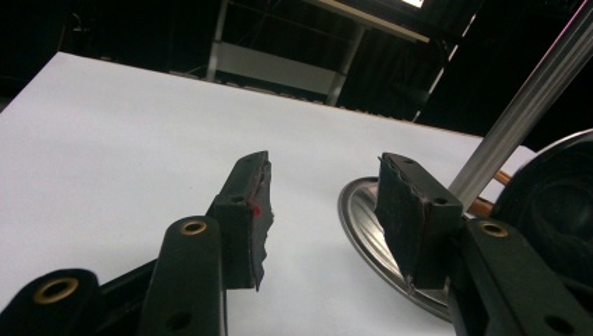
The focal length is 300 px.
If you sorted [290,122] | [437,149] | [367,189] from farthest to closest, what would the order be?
[437,149]
[290,122]
[367,189]

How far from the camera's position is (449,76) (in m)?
1.440

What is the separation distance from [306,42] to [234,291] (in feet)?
5.702

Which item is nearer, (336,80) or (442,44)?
(442,44)

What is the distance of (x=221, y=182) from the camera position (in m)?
0.210

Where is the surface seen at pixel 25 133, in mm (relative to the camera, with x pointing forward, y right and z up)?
(186, -167, 21)

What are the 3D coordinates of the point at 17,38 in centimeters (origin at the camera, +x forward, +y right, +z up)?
(107.8, -99.6, 46.3)

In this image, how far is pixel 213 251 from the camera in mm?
62

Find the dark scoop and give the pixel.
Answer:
(553, 203)

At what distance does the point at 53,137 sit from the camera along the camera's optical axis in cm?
19.1

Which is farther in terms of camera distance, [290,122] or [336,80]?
[336,80]

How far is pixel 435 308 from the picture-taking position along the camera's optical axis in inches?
6.82

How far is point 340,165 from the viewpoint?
29.1cm

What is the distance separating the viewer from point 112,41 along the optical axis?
63.19 inches

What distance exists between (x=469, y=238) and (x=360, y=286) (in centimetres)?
11.9

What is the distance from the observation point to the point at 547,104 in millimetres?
170

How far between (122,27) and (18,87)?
1.901 ft

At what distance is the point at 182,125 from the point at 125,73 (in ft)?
0.346
